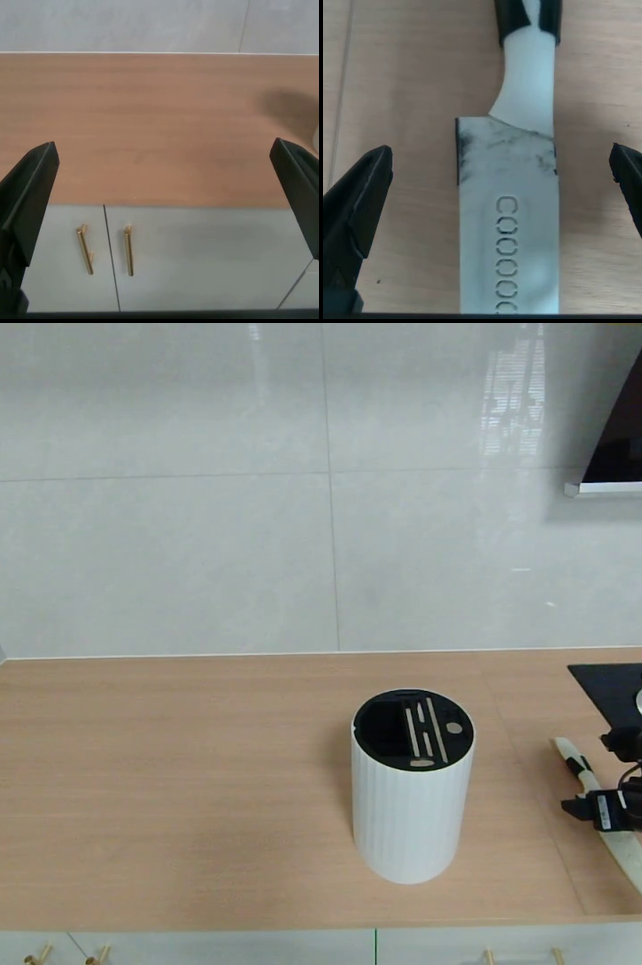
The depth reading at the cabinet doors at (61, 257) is 0.579 meters.
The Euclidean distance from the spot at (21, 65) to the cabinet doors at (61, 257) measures 0.560 meters.
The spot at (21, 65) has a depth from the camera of 0.810 meters.
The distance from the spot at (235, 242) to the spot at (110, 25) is 0.688 meters.
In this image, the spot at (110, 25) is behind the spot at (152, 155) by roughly 0.337 meters.
